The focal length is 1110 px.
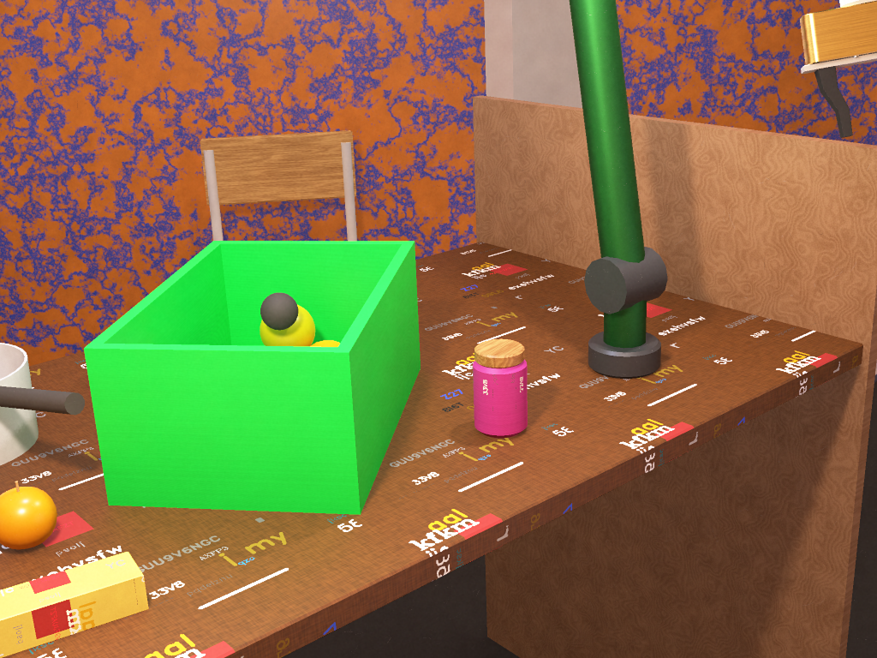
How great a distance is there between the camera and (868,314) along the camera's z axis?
1443 millimetres

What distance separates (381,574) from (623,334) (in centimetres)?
52.5

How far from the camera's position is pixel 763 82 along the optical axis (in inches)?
136.33

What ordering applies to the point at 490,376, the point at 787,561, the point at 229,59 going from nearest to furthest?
the point at 490,376 < the point at 787,561 < the point at 229,59

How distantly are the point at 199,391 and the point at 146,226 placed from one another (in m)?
2.486

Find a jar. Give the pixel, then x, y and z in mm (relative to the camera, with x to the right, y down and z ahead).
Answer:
(500, 388), at (67, 65, 1208)

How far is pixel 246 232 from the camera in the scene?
346.5 centimetres

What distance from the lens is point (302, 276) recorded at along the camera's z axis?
140.3 cm

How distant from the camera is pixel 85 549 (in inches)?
41.12

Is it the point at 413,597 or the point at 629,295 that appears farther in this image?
the point at 413,597

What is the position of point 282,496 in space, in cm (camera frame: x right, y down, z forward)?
(-15.3, 16.4, 109.2)

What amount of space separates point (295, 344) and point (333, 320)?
0.347 ft

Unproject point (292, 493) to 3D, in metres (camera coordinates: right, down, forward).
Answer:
(-0.143, 0.161, 1.089)

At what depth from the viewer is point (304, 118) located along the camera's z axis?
3364mm

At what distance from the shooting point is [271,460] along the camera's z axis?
3.542ft

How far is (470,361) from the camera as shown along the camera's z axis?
1.455 meters

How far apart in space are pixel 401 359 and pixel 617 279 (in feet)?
0.915

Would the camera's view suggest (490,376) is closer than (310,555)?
No
